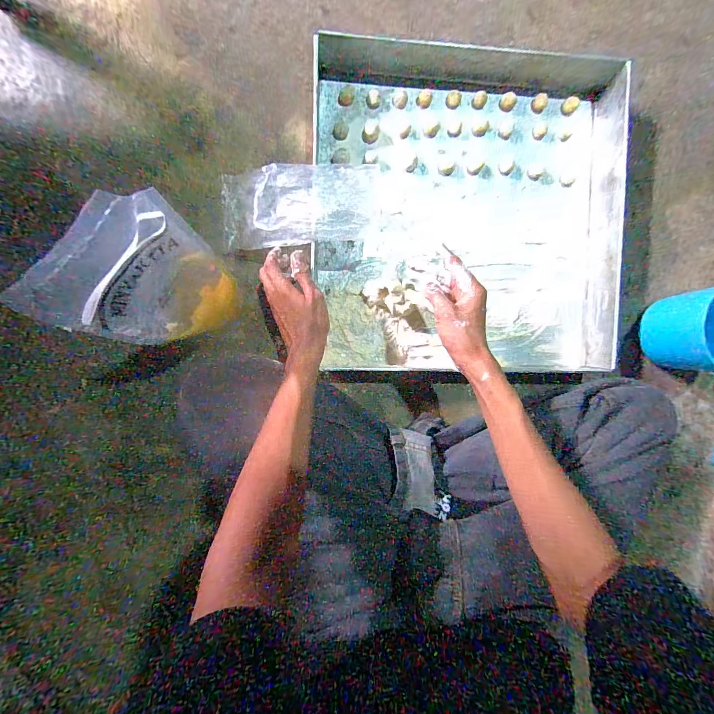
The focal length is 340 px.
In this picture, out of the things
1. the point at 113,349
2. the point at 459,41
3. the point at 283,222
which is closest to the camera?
the point at 113,349

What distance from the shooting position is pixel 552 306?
21.68 inches

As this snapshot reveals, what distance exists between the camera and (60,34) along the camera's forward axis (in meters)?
0.49

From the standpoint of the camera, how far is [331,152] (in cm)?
51.6

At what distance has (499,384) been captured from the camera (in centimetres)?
37.3

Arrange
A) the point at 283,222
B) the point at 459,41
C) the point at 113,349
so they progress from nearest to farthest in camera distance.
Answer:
the point at 113,349 < the point at 283,222 < the point at 459,41

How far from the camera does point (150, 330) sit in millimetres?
398

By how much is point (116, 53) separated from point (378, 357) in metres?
0.56

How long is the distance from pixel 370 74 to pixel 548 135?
0.950ft

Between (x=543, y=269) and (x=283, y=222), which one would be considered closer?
(x=283, y=222)

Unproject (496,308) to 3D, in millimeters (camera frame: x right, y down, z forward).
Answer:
(227, -78, 549)

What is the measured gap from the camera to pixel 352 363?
0.53 m

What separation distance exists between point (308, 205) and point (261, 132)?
15.9 centimetres

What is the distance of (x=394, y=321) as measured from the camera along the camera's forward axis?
0.54 metres

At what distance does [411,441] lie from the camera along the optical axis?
483 mm

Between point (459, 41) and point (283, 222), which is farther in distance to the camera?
point (459, 41)

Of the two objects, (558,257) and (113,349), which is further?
(558,257)

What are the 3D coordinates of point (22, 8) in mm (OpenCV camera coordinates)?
(-444, -465, 481)

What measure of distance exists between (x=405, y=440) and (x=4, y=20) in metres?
0.78

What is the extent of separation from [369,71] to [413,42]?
0.07 meters

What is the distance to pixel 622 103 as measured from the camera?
0.48 m

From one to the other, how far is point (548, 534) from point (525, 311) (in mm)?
339

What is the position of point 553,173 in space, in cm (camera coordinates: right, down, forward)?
(30.9, -28.8, 53.5)
